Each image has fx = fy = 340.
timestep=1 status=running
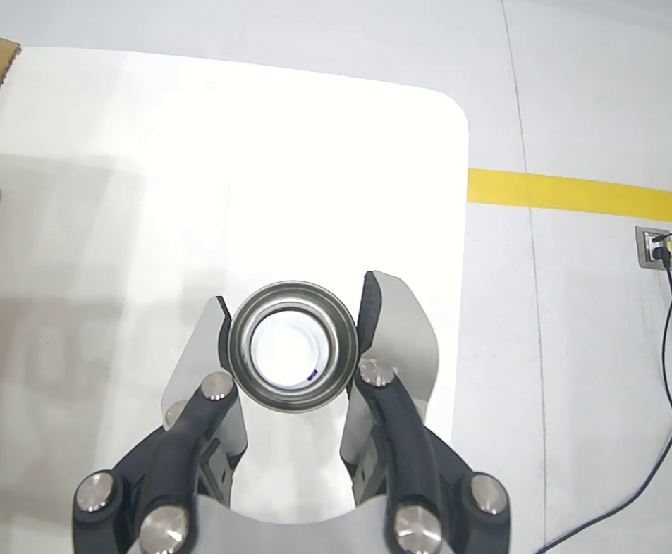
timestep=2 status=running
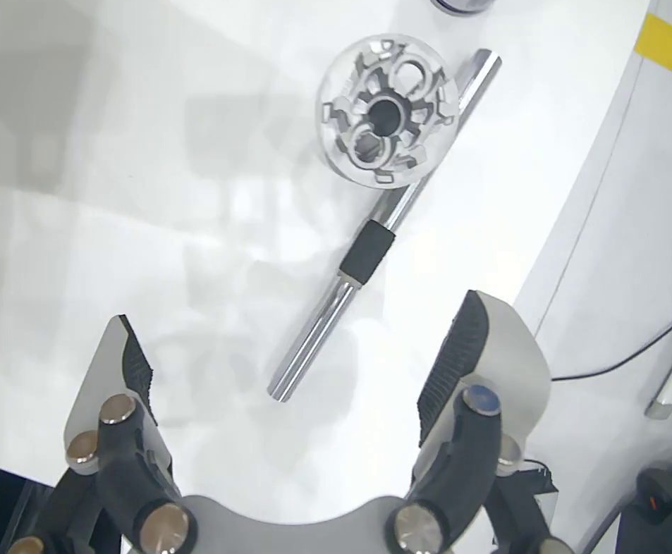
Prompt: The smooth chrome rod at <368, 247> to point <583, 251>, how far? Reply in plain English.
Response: The straight-line distance between the smooth chrome rod at <368, 247> and point <583, 251> is 852 millimeters.

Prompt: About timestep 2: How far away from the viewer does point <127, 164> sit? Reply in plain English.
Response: The distance from the camera to point <127, 164> is 191 millimeters.

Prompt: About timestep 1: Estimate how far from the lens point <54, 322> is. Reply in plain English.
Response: The estimated depth of point <54, 322> from the camera is 194 millimeters.

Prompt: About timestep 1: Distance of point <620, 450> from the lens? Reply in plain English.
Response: Relative to the camera, point <620, 450> sits at a depth of 791 millimeters.

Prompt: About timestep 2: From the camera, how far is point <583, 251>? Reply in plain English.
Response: The estimated depth of point <583, 251> from the camera is 832 millimeters.

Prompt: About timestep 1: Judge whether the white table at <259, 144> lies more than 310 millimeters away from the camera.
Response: no

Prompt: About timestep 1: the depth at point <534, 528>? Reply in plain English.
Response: The image puts point <534, 528> at a depth of 714 millimeters.

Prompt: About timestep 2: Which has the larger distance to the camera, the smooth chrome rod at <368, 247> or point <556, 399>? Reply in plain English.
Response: Between the smooth chrome rod at <368, 247> and point <556, 399>, the object deeper in the scene is point <556, 399>.

